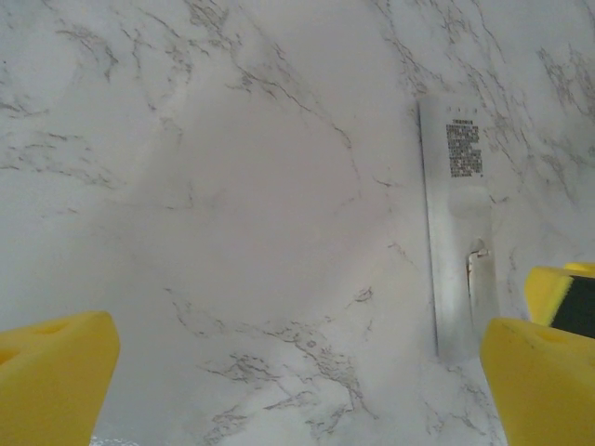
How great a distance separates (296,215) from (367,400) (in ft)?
0.408

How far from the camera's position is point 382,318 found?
229 millimetres

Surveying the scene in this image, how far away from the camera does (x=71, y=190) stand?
0.497ft

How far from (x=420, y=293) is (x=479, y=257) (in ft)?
0.149

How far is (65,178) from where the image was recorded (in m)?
0.150

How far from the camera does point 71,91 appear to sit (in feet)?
0.498

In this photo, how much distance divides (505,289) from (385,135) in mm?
165

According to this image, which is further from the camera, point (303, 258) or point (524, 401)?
point (303, 258)

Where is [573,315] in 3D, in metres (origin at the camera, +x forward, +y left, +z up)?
(0.162, -0.125, -0.042)

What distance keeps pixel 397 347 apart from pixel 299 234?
10.3 centimetres

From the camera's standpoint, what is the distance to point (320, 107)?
20.9 cm

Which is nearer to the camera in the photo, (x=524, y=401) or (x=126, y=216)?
(x=524, y=401)

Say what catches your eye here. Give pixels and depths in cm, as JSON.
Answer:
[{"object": "remote", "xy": [456, 233], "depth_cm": 23.4}]

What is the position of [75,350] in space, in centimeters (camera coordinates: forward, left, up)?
(8.0, 4.9, -2.9)

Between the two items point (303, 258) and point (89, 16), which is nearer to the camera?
point (89, 16)

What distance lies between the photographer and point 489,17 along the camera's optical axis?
283mm

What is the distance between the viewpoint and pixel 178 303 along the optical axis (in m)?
0.171

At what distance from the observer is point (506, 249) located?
0.290 meters
